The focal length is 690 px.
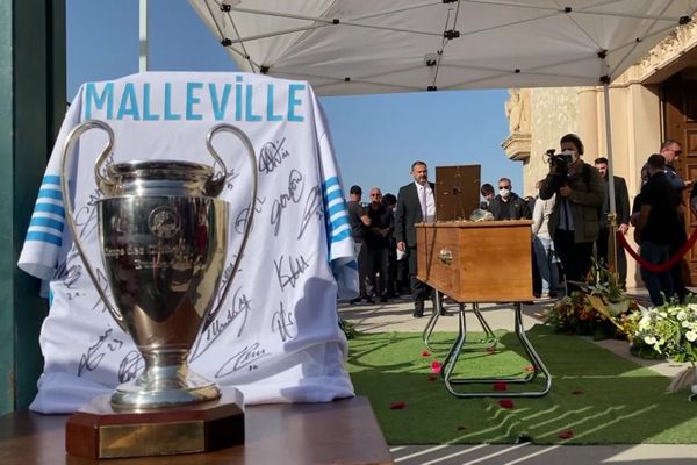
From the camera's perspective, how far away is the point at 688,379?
384cm

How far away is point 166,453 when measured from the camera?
3.17 feet

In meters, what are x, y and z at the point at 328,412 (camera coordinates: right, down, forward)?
(-0.04, 0.32, 1.25)

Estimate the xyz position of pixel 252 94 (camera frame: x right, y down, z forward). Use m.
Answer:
(-0.23, -0.34, 1.69)

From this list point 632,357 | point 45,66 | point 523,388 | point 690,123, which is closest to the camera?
point 45,66

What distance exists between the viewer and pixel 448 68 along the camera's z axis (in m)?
7.50

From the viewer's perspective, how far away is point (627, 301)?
6.11 meters

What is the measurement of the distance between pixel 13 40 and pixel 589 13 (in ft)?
20.3

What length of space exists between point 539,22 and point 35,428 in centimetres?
655

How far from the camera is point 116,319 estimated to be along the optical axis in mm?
1132

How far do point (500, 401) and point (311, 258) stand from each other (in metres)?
2.50

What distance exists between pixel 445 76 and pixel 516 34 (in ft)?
3.26

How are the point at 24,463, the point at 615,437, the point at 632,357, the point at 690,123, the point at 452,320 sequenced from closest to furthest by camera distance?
the point at 24,463, the point at 615,437, the point at 632,357, the point at 452,320, the point at 690,123

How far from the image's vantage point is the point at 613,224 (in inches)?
270

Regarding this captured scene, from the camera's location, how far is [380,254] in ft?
34.6

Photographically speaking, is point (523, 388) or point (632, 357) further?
point (632, 357)

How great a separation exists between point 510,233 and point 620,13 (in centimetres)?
400

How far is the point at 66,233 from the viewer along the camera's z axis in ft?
4.91

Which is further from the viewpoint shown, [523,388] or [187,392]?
[523,388]

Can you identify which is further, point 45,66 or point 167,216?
point 45,66

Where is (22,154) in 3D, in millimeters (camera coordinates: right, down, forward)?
(-702, -169, 1490)

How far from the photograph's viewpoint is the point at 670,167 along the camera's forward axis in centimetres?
755

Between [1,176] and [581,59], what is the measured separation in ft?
22.9
